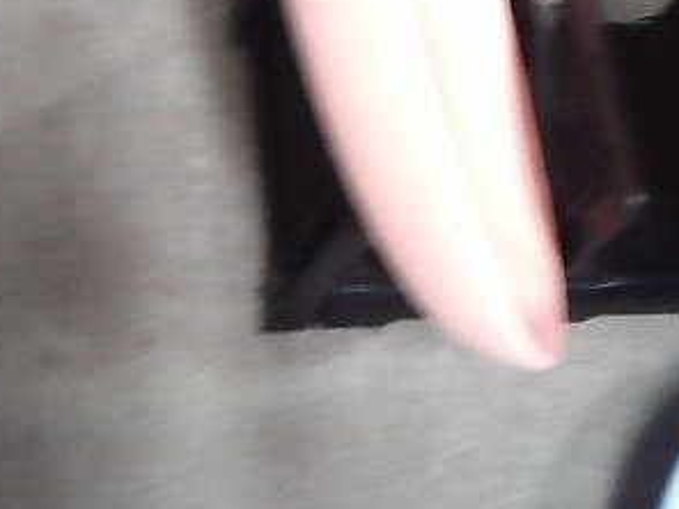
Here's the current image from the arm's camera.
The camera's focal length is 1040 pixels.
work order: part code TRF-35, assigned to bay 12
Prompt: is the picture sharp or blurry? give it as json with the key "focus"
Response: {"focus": "blurry"}

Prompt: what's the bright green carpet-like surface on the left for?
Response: it's grey, not green

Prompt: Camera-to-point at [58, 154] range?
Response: 332 mm.

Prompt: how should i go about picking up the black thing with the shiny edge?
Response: slowly, gripping it by an edge

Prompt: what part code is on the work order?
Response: the part code on the work order is TRF-35.

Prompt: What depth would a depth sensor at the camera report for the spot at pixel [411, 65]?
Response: 208 mm.

